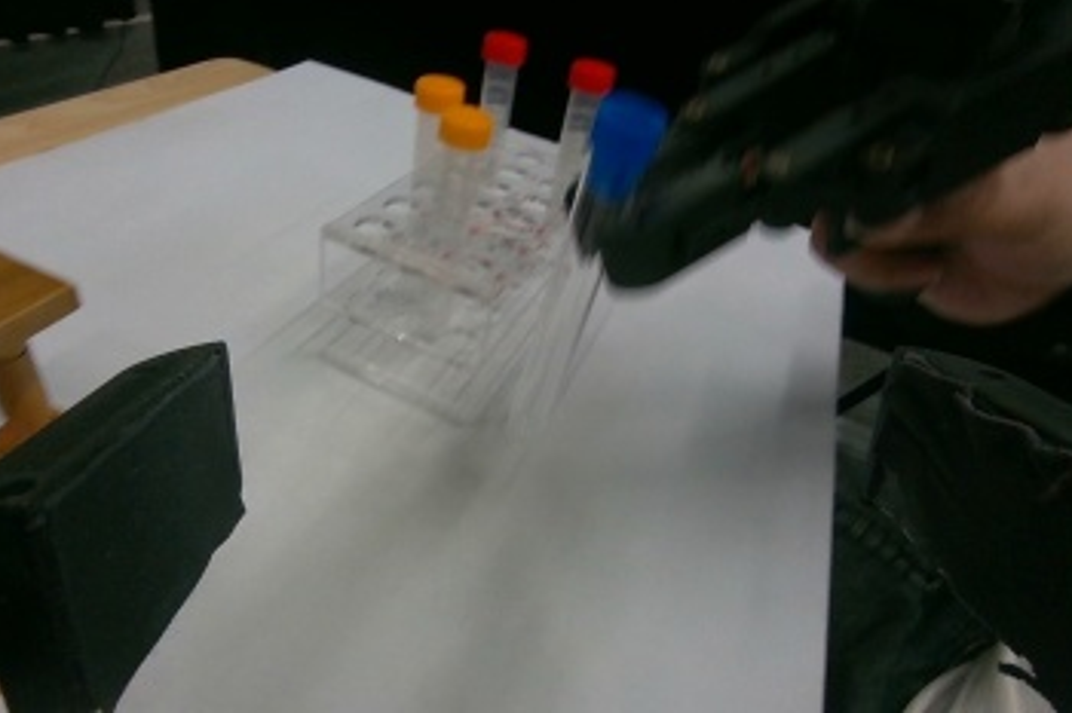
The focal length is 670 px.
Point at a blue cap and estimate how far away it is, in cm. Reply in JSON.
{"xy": [632, 120], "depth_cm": 15.2}
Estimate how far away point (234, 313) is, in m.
0.334
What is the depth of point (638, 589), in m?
0.249
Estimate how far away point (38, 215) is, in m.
0.368
